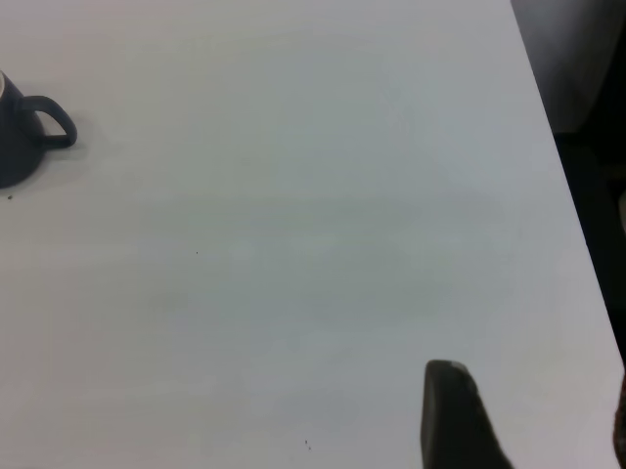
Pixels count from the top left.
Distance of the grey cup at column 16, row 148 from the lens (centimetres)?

Roughly 52.1 cm

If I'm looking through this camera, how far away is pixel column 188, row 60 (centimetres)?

Roughly 62.2 cm

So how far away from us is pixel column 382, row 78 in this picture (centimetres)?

Roughly 61.1 cm

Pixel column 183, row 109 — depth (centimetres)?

Roughly 59.2 cm

